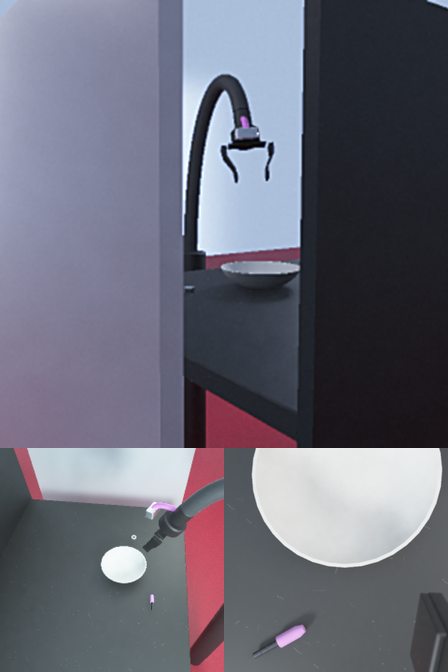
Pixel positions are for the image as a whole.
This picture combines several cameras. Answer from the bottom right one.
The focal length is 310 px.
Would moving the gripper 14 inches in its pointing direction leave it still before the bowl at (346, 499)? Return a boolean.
false
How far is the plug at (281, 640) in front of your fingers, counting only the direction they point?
roughly 16.7 centimetres
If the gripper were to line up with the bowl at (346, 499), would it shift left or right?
right
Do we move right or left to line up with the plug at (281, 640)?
left
